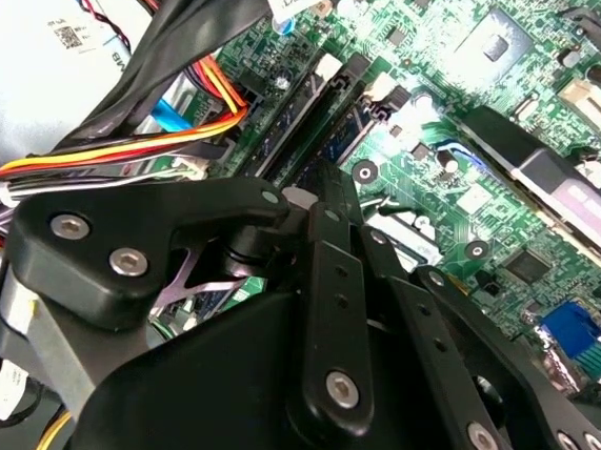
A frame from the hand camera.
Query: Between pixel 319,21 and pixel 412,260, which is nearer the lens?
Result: Pixel 319,21 is closest.
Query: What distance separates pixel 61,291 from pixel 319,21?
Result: Roughly 13.3 centimeters.
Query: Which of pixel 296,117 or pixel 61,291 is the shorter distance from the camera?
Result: Pixel 61,291, it seems.
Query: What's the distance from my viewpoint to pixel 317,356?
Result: Depth: 6.9 centimeters.
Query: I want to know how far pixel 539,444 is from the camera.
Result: 8.2 centimeters or so.
